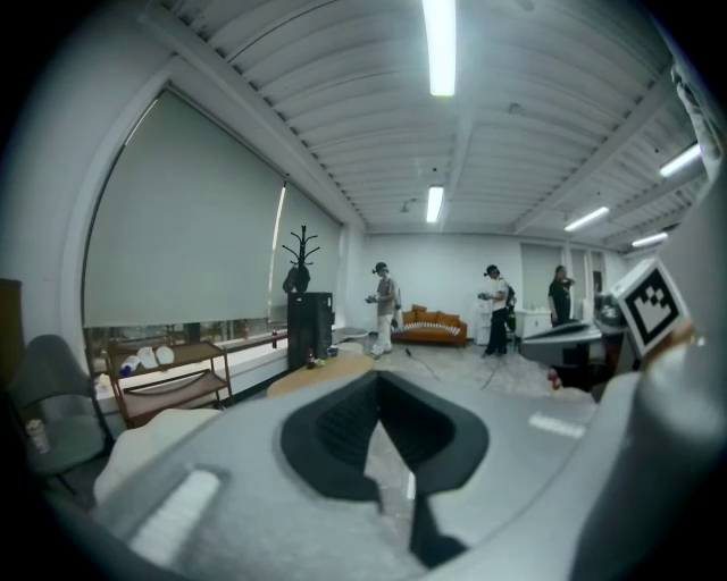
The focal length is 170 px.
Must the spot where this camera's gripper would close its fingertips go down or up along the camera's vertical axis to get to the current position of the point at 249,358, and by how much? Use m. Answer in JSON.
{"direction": "down", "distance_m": 0.632}

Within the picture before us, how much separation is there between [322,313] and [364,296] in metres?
2.379

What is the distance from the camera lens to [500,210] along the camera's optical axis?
2.748 m

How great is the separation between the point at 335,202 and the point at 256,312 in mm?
2106

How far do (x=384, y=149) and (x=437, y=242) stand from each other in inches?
103.08

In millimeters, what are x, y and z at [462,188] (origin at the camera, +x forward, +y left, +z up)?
(2354, -1481, 1554)

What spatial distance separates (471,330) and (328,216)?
12.717 feet

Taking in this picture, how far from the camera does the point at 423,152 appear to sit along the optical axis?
1.749 meters

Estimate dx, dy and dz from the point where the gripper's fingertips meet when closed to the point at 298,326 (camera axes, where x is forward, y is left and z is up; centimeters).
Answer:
(147.9, 72.3, -35.3)

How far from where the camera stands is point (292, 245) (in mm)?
2103

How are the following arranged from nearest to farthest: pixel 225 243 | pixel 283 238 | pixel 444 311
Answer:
pixel 225 243, pixel 283 238, pixel 444 311

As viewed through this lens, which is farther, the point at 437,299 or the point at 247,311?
the point at 437,299

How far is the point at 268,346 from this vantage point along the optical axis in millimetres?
1724

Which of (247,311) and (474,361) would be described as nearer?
(247,311)

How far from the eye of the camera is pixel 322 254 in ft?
9.127

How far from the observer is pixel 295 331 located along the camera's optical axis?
1.583m

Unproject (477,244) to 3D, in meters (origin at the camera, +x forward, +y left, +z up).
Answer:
(3.610, -2.519, 0.961)

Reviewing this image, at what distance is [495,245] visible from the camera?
11.445 ft

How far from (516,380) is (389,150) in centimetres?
327.7

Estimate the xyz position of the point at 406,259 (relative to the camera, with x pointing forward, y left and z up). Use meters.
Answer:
(4.024, -0.845, 0.622)

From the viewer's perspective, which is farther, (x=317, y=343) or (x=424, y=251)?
(x=424, y=251)

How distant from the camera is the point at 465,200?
104.94 inches

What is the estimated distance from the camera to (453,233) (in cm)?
377.4

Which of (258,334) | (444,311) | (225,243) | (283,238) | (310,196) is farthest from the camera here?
(444,311)

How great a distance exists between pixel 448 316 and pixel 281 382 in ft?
11.268

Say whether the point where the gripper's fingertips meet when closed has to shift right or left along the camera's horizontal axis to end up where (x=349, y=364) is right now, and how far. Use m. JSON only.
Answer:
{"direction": "left", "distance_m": 0.187}

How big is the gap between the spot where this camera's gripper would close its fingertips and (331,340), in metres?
2.088
